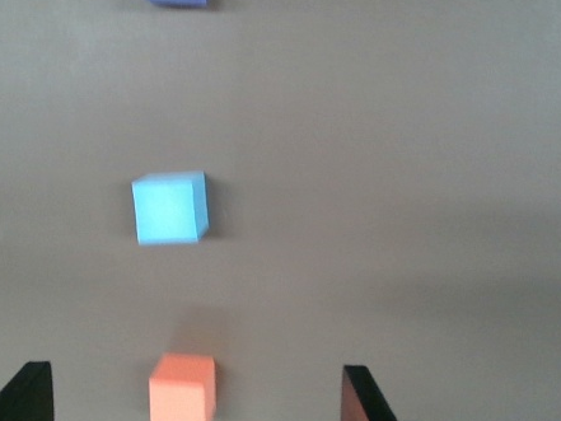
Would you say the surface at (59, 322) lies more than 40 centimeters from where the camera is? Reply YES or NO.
YES
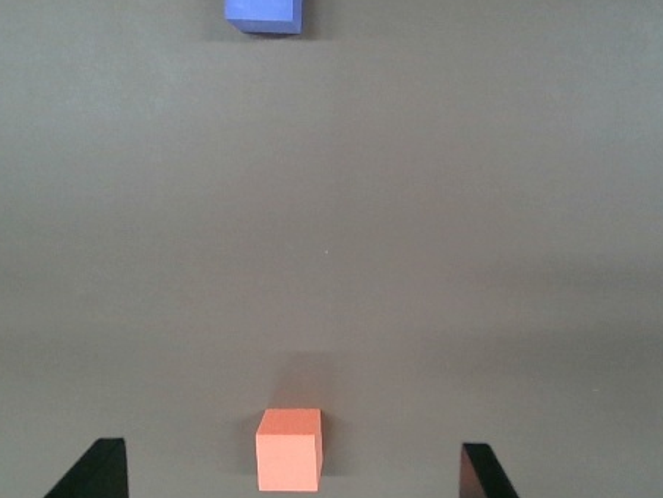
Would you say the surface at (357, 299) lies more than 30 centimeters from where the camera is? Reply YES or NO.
YES
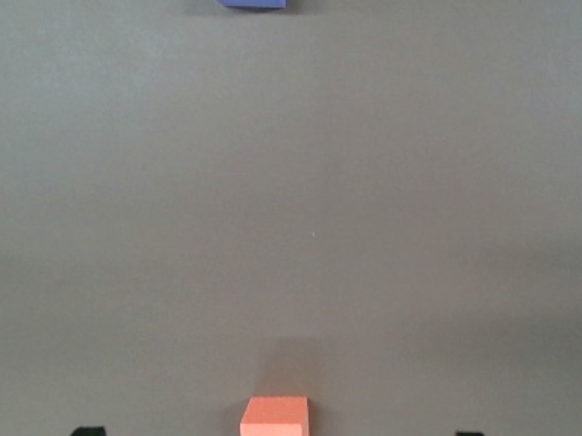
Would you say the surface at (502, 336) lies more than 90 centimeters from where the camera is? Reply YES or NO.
NO
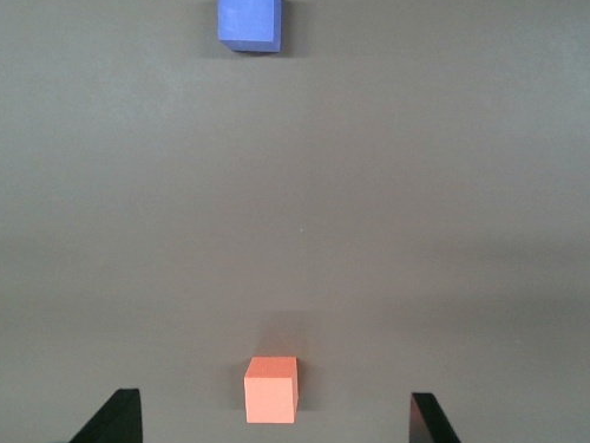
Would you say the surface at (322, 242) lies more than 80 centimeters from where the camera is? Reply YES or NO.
NO
